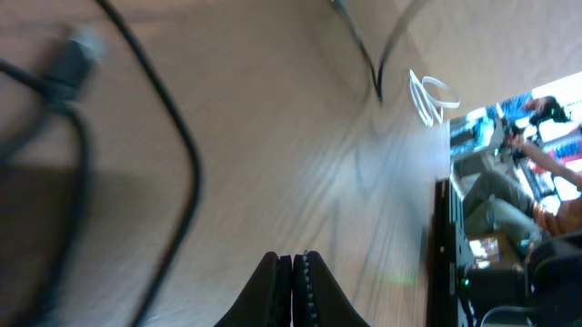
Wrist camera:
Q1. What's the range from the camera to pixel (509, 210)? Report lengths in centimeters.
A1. 165.4 centimeters

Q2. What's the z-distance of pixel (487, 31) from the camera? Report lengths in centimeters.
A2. 65.3 centimeters

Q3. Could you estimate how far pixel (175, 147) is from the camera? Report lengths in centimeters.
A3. 15.9 centimeters

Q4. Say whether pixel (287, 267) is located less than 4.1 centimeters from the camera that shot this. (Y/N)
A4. N

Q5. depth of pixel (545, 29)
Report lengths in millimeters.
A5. 617 millimeters

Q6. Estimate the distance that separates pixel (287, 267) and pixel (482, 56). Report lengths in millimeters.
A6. 798 millimeters

